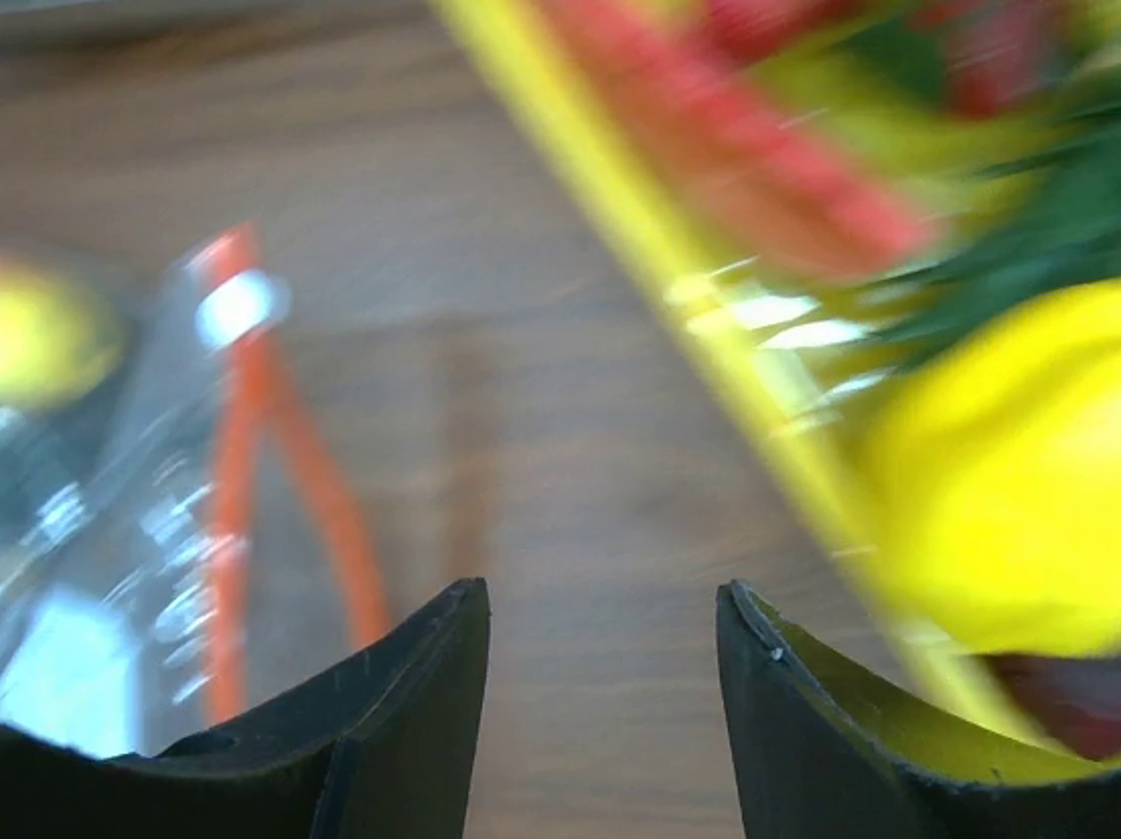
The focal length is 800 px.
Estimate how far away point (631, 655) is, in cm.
30.3
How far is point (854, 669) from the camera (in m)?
0.10
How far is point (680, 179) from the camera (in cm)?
24.8
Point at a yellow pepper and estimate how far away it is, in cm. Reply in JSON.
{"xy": [1051, 471], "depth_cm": 17.8}
